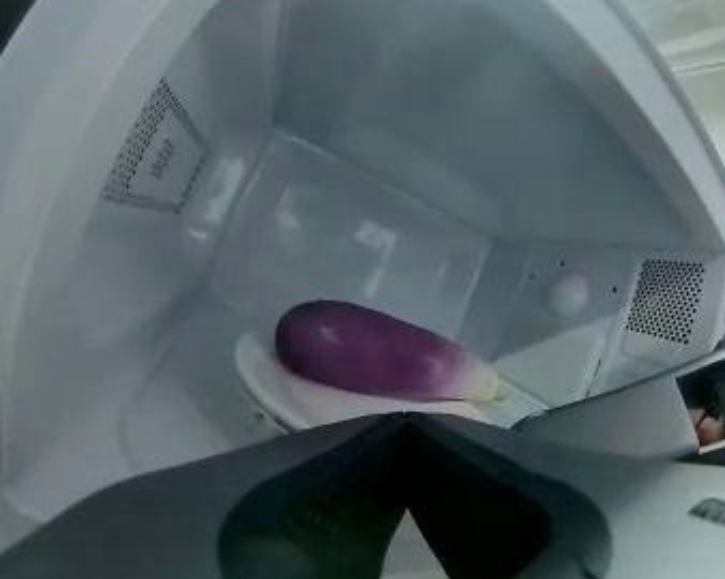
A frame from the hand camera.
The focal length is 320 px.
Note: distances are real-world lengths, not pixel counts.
1. How far off is the spot at <502, 200> from the spot at <329, 241>? Tell me briefly.
I get 0.176 m.
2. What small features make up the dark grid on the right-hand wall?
Holes
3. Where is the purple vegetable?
On a white dish inside a microwave
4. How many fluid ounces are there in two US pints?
Two US pints equal 32 US fluid ounces.
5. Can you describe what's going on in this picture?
A purple eggplant with a pale end lies on a white dish inside what looks like a microwave. The pale interior has shiny walls with perforated panels on the left and right. Dark gripper fingers reach in from the bottom of the view.
